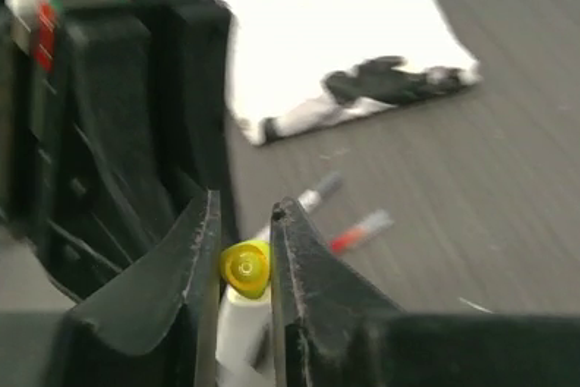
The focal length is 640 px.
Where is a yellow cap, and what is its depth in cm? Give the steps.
Pixel: (246, 258)
Opposite edges: (244, 242), (244, 296)
Apparent span = 296 − 242 = 54 px
Actual span ≈ 1.1 cm
Depth = focal length × actual span / apparent span = 640 × 1.1 / 54 = 13.0 cm
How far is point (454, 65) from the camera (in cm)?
58.8
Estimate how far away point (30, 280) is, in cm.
53.8
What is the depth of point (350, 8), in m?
0.667
